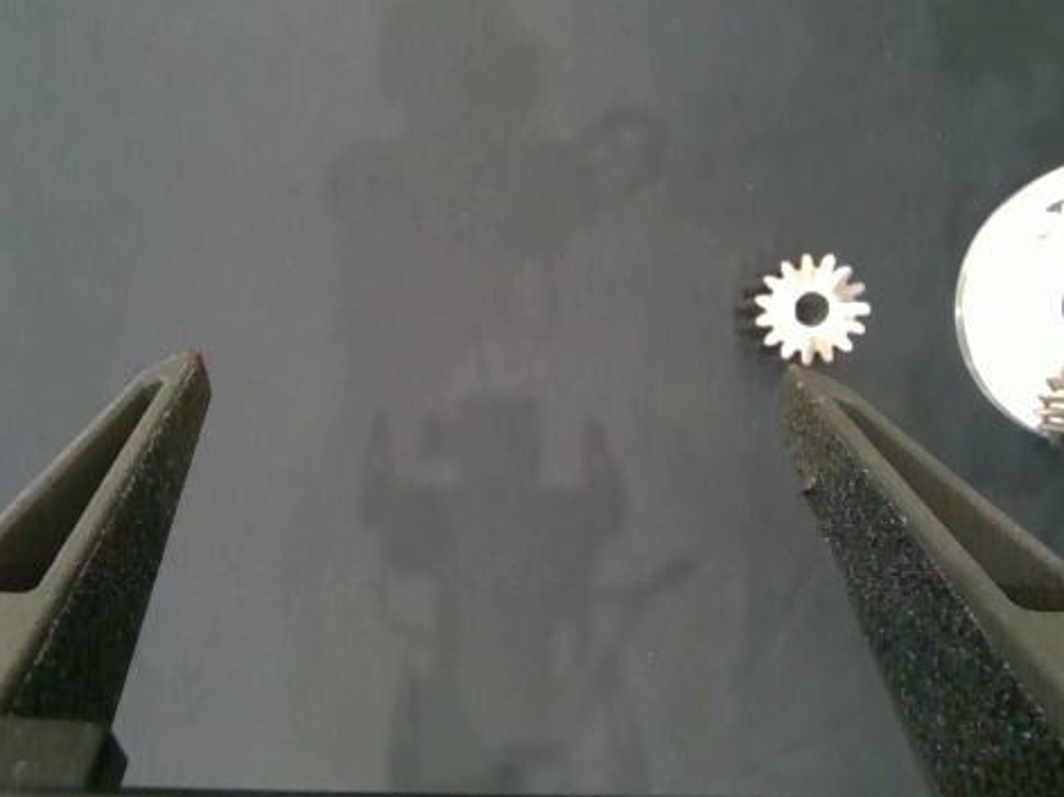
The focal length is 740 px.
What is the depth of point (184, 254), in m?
0.388
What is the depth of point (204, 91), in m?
0.383
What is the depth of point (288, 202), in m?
0.382
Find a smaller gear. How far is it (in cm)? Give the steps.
Location: (809, 305)
Edge pixels: (757, 310), (868, 310)
Size in pixels = 868 - 757 = 111 px
True size ≈ 4.8 cm
Depth = focal length * true size / size in pixels = 740 * 4.8 / 111 = 32.0 cm
